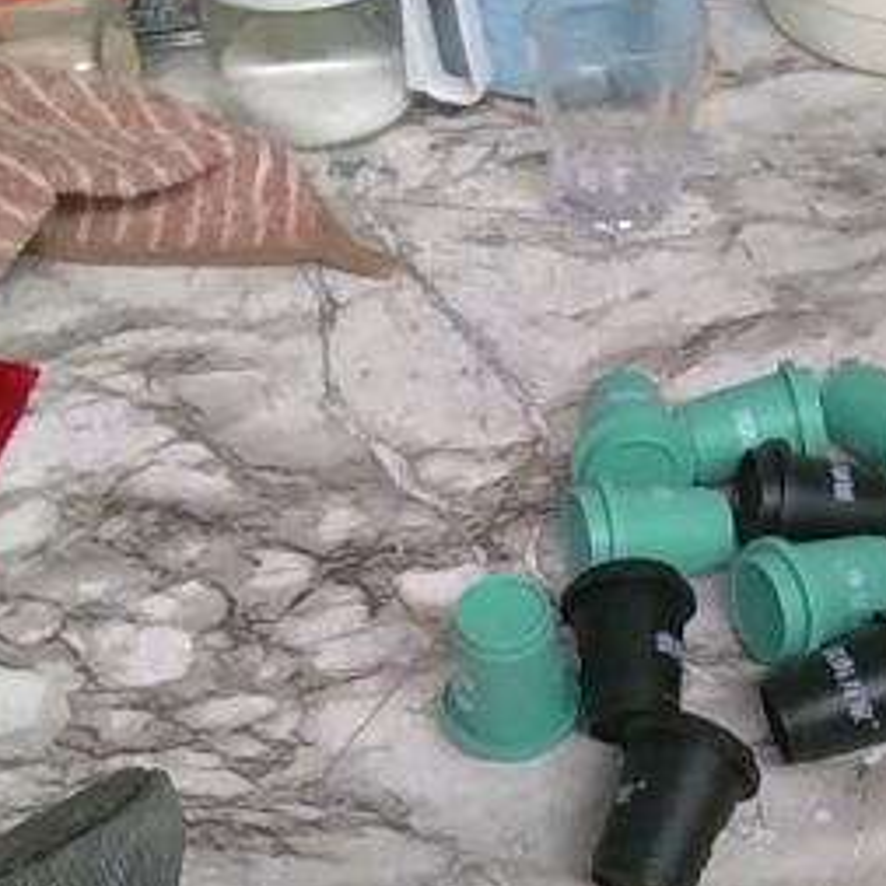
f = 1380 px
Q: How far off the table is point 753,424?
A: ~2.6 cm
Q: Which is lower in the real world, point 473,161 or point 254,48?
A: point 473,161
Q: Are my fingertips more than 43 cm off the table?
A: no
